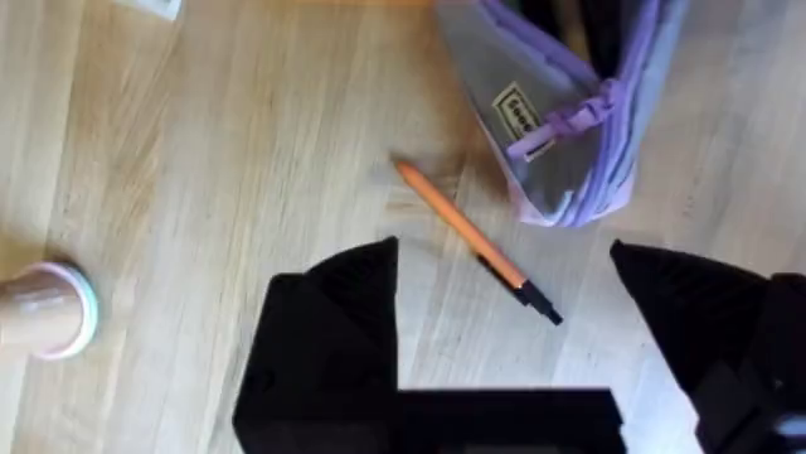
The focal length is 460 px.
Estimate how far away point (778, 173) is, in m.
0.272
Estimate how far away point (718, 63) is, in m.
0.275
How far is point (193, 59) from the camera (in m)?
0.345
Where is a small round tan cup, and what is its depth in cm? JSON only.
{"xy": [45, 309], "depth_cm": 34.1}
